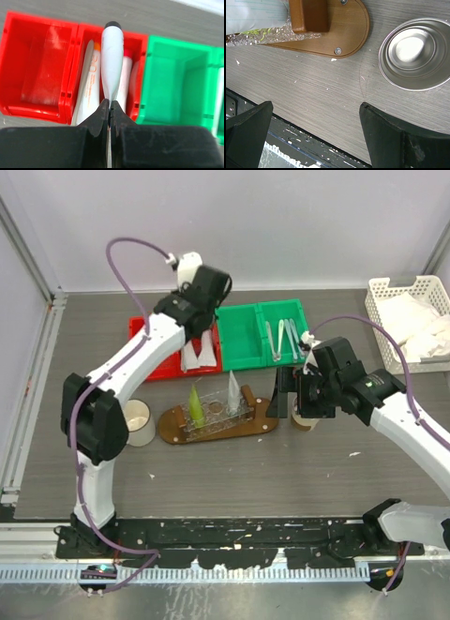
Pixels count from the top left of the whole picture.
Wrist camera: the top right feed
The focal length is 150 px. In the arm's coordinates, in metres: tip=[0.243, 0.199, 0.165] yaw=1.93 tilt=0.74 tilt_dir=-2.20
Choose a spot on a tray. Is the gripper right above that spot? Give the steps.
Tray: pixel (332, 31)
Where the gripper would land: (352, 75)
Offset right in the image ≈ -0.032 m
Offset up in the image ≈ 0.076 m
Image right, in the arm's axes = (cos(yaw), sin(yaw)) = (cos(1.93), sin(1.93)) = (-0.352, 0.936)
Image up, in the arm's axes = (-sin(yaw), cos(yaw)) = (-0.936, -0.352)
Move = offset right * image right + offset up * image up = -0.032 * (-0.352, 0.936) + 0.076 * (-0.936, -0.352) = (-0.060, -0.057) m
New position = tip + move = (0.243, 0.199) + (-0.060, -0.057) = (0.183, 0.142) m
Distance to move = sqrt((-0.060)^2 + (-0.057)^2) = 0.083 m
Lined up (within 0.02 m)? 0.083 >= 0.02, so no
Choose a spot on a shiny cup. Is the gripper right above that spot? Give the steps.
Shiny cup: pixel (421, 54)
Where the gripper would land: (352, 75)
Offset right in the image ≈ 0.102 m
Offset up in the image ≈ 0.043 m
Image right, in the arm's axes = (cos(yaw), sin(yaw)) = (cos(1.93), sin(1.93)) = (-0.352, 0.936)
Image up, in the arm's axes = (-sin(yaw), cos(yaw)) = (-0.936, -0.352)
Move = offset right * image right + offset up * image up = 0.102 * (-0.352, 0.936) + 0.043 * (-0.936, -0.352) = (-0.076, 0.080) m
New position = tip + move = (0.243, 0.199) + (-0.076, 0.080) = (0.167, 0.279) m
Distance to move = sqrt((-0.076)^2 + 0.080^2) = 0.110 m
Lined up (within 0.02 m)? 0.110 >= 0.02, so no
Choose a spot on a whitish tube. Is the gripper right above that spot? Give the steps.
Whitish tube: pixel (240, 14)
Where the gripper would land: (352, 75)
Offset right in the image ≈ -0.076 m
Offset up in the image ≈ 0.086 m
Image right, in the arm's axes = (cos(yaw), sin(yaw)) = (cos(1.93), sin(1.93)) = (-0.352, 0.936)
Image up, in the arm's axes = (-sin(yaw), cos(yaw)) = (-0.936, -0.352)
Move = offset right * image right + offset up * image up = -0.076 * (-0.352, 0.936) + 0.086 * (-0.936, -0.352) = (-0.054, -0.101) m
New position = tip + move = (0.243, 0.199) + (-0.054, -0.101) = (0.189, 0.098) m
Distance to move = sqrt((-0.054)^2 + (-0.101)^2) = 0.115 m
Lined up (within 0.02 m)? 0.115 >= 0.02, so no
